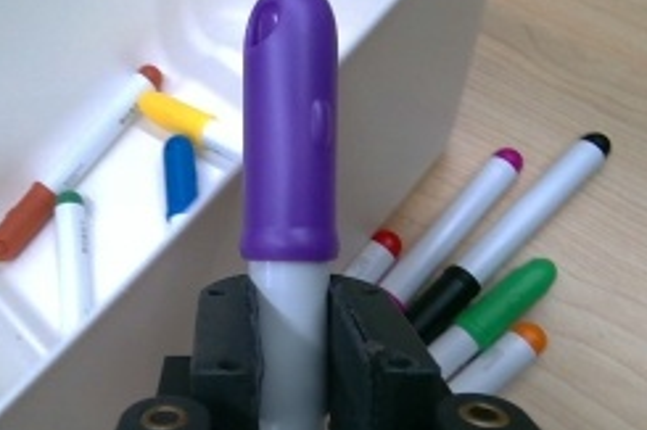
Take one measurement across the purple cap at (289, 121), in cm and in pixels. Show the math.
True size ≈ 1.6 cm
Endpoints: (244, 121), (336, 121)
Size in pixels = 336 - 244 = 92 px
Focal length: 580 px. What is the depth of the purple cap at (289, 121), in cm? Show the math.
Depth = focal length × true size / size in pixels = 580 × 1.6 / 92 = 10.1 cm
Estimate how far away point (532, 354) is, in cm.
22.4
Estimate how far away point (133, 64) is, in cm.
31.3
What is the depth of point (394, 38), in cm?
14.5
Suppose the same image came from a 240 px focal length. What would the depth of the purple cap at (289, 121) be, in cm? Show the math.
Depth = focal length × true size / size in pixels = 240 × 1.6 / 92 = 4.2 cm
